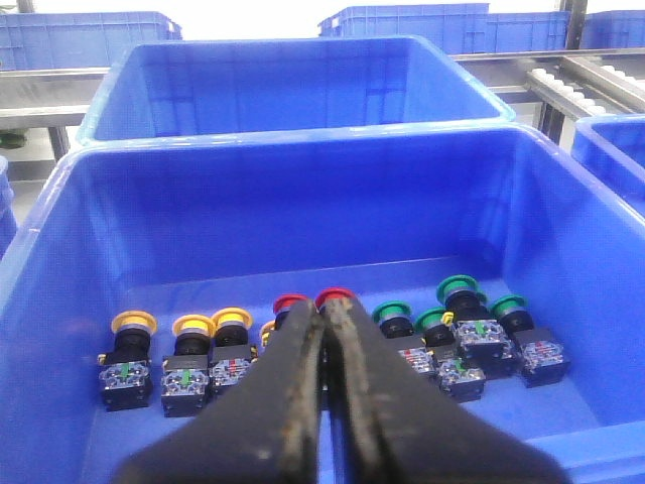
For pixel 217,303 and pixel 181,104, whose distance to the camera is larger?
Pixel 181,104.
For pixel 405,173 and pixel 551,92, whose distance to the camera is larger?
Pixel 551,92.
For pixel 149,379 and pixel 445,427, whose distance to the camera is larger?
Pixel 149,379.
Depth of pixel 307,229 from the viewer (cm)?
50.0 centimeters.
